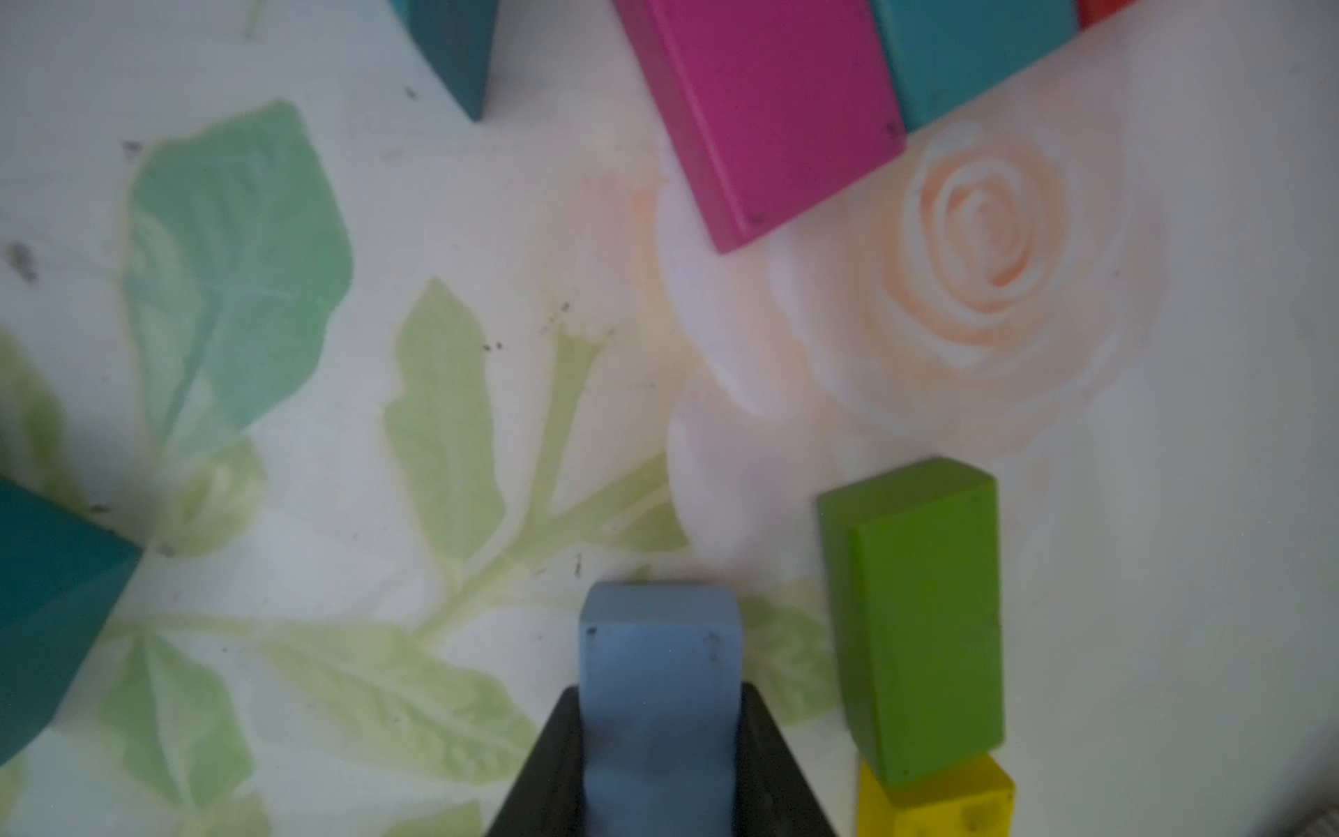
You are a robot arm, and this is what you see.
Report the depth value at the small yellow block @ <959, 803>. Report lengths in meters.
Depth: 0.104 meters.
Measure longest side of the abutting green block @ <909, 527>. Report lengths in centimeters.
Approximately 6.4 centimeters.
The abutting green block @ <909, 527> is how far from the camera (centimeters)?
The abutting green block @ <909, 527> sits about 8.9 centimeters away.
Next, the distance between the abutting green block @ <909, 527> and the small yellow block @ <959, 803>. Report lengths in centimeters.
Close to 6.5 centimeters.
